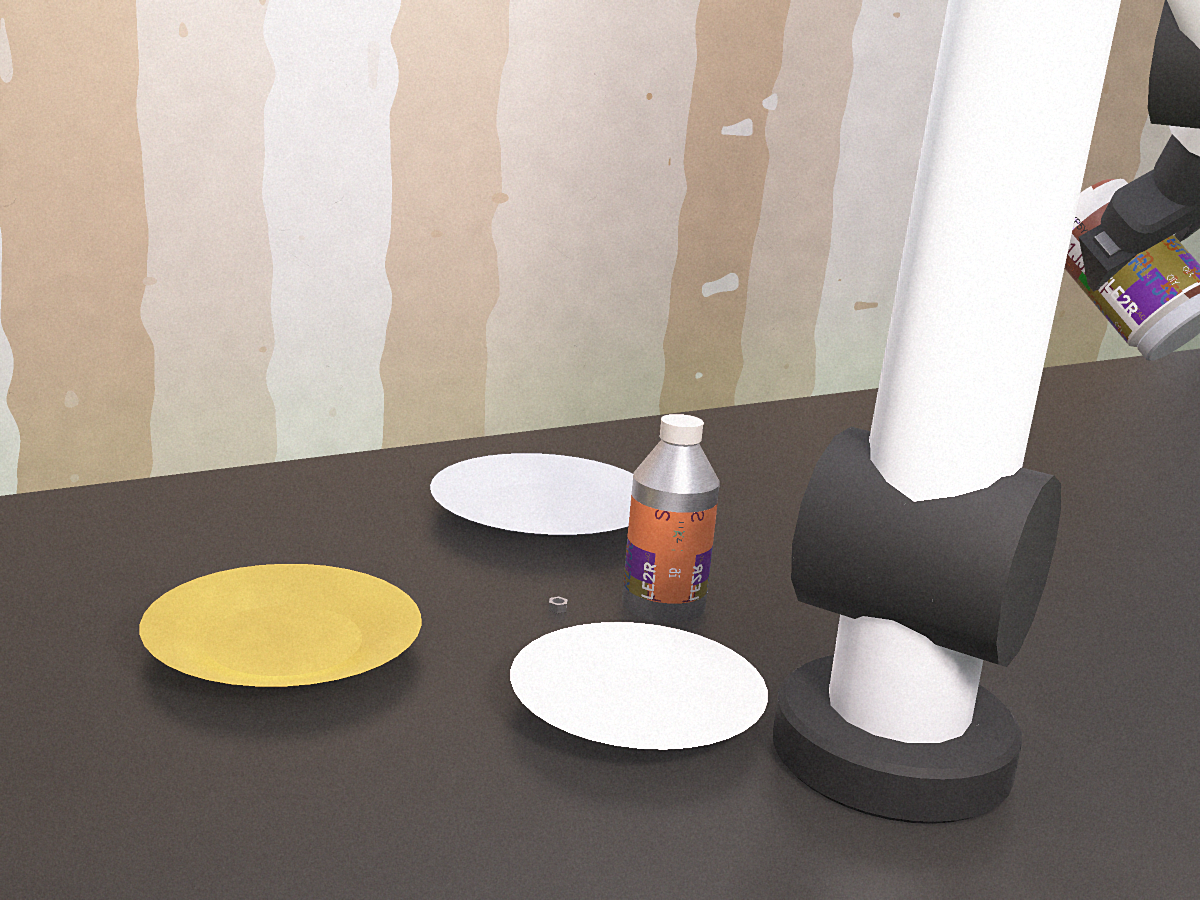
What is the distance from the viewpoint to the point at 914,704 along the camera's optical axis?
2.380 feet

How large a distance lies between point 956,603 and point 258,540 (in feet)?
1.86

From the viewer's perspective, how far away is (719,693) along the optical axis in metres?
0.82

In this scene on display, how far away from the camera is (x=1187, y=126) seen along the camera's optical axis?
2.821 feet

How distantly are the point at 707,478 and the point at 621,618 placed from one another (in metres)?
0.12

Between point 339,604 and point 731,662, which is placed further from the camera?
point 339,604

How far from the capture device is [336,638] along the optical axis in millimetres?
865

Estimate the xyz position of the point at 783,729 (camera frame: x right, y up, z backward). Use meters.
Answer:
(0.107, -0.164, -0.761)

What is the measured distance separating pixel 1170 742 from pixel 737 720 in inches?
11.24

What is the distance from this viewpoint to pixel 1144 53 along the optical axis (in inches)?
74.87

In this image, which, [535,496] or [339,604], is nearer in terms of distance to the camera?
[339,604]

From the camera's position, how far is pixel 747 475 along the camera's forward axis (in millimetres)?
1257

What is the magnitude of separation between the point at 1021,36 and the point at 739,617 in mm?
467

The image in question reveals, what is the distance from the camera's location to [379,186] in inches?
51.35

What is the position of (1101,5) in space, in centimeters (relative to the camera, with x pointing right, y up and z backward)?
(24.5, 21.7, -63.6)

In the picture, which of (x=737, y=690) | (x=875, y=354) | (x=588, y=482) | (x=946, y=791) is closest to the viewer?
(x=946, y=791)

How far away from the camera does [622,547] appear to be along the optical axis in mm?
1062

